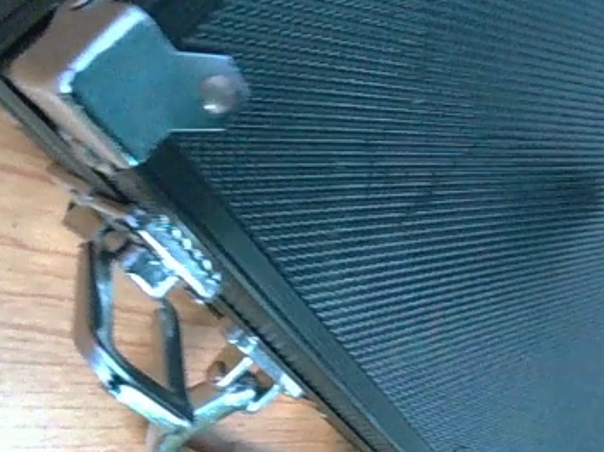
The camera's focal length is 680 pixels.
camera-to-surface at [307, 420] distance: 23.4 cm
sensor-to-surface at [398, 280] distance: 14.6 cm
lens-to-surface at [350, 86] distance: 12.3 cm
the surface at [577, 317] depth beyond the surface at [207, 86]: 11.2 cm
